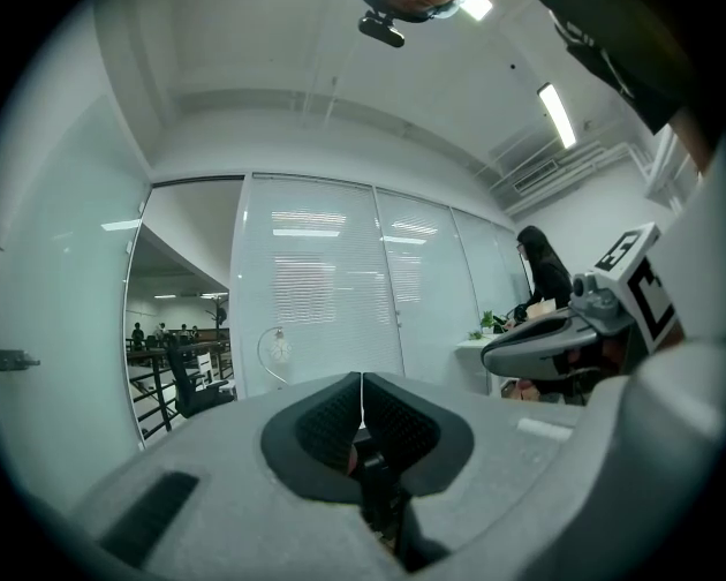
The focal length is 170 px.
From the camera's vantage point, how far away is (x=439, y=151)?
2.065 meters

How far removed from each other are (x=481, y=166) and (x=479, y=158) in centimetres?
22.5

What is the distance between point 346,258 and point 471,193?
2.383 m

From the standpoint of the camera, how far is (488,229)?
6.977 feet

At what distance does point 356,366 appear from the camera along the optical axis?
1080mm

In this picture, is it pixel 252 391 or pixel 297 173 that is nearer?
pixel 252 391

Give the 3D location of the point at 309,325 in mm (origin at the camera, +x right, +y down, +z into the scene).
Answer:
(-330, 217, 1033)

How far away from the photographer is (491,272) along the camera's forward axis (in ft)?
6.250

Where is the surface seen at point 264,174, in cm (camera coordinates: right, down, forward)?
(-77.7, -91.8, 111.4)

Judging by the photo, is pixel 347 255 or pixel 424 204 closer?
pixel 347 255

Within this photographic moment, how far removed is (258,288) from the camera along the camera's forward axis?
97.2cm

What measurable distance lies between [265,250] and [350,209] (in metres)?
0.730

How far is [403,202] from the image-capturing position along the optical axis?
1559 millimetres

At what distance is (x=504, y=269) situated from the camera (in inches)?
82.07

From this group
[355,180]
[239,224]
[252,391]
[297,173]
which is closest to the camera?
[252,391]

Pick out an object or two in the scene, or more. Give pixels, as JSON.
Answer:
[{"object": "strip light", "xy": [556, 113]}]

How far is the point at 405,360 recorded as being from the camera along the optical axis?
120.5cm

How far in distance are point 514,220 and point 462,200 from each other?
181.4 centimetres
